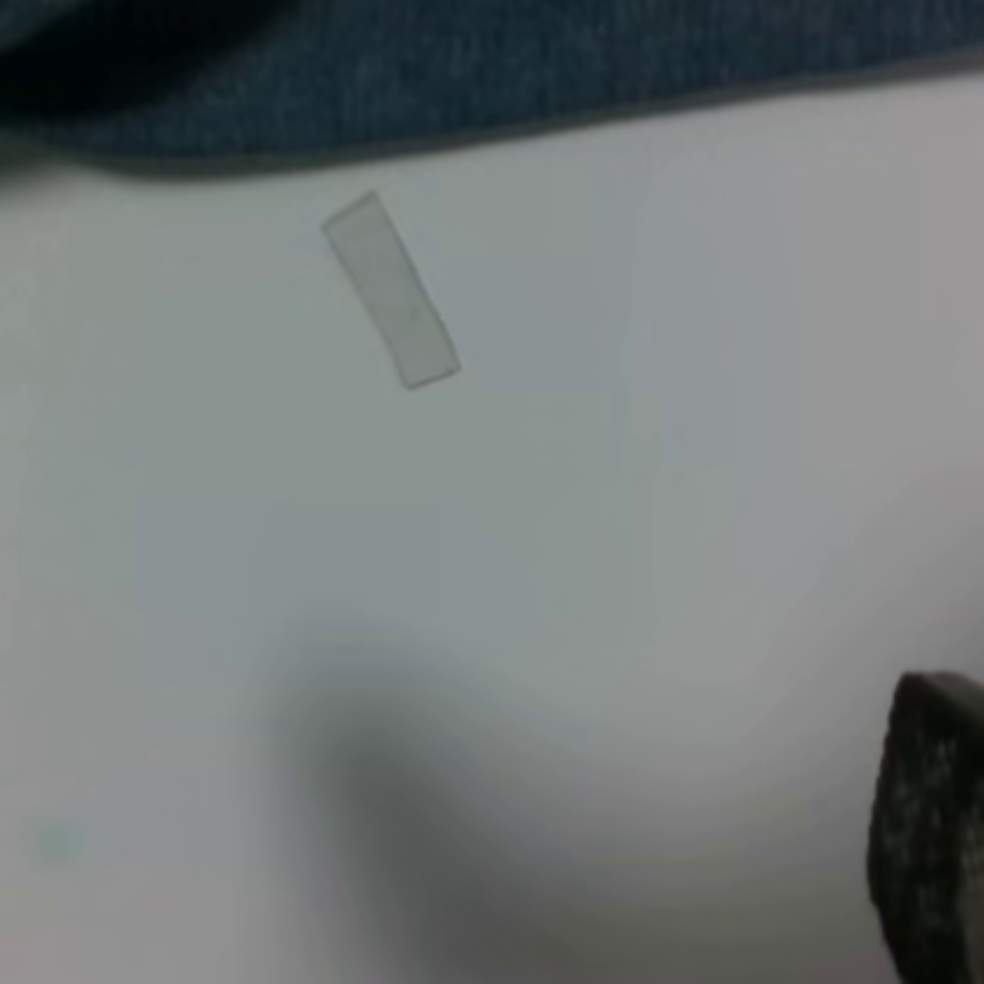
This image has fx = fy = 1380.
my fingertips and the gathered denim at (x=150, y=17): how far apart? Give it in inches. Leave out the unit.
4.5
